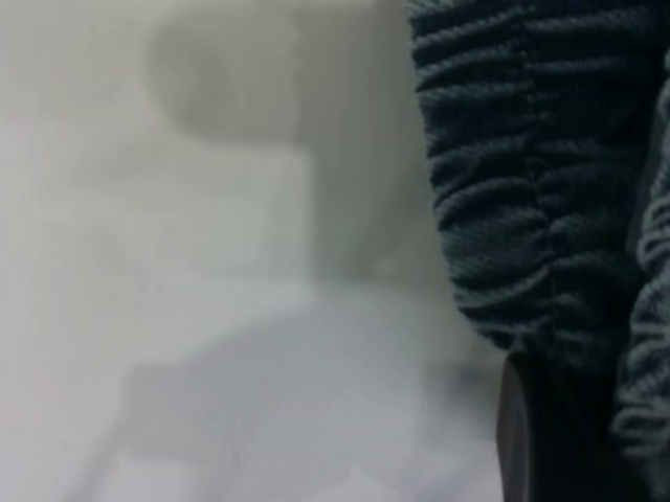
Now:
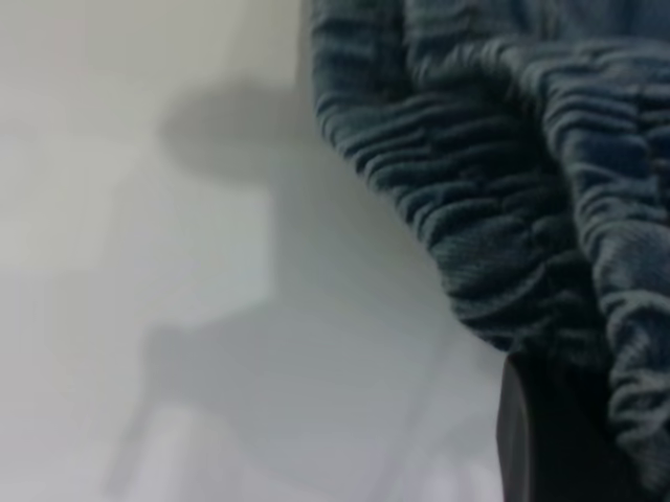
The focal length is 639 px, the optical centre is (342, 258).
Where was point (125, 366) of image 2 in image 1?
[91, 301]
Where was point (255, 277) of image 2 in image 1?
[284, 184]
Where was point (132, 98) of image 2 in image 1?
out of view
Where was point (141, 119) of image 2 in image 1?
out of view
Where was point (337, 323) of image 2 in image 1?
[396, 257]
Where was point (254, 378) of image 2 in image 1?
[275, 327]
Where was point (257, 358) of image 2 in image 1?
[280, 300]
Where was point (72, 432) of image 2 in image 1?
[16, 389]
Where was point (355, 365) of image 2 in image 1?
[417, 317]
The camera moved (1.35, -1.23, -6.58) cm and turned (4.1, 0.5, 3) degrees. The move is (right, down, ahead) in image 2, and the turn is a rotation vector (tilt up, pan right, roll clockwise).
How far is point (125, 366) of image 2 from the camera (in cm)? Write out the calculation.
Match in image 1: (91, 301)
Lens distortion: small
Without the rotation = (91, 301) rotated by (-4.1, -0.5, -3) degrees = (86, 361)
Shift in x = 86 - 125 = -39 px
Pixels from centre = 86 - 342 = -256 px
Depth = (focal length * move right - pixels from centre * move ahead) / shift = (639 * 1.35 - (-256) * (-6.58)) / (-39) = (862.65 - 1684.48) / (-39) = -821.83 / (-39) = 21.1 cm
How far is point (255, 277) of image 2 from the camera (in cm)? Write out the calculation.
Match in image 1: (284, 184)
Lens distortion: small
Without the rotation = (284, 184) rotated by (-4.1, -0.5, -3) degrees = (276, 233)
Shift in y = 233 - 277 = -44 px
Pixels from centre = 233 - 258 = -25 px
Depth = (focal length * move down - pixels from centre * move ahead) / shift = (639 * (-1.23) - (-25) * (-6.58)) / (-44) = (-785.97 - 164.5) / (-44) = -950.47 / (-44) = 21.6 cm
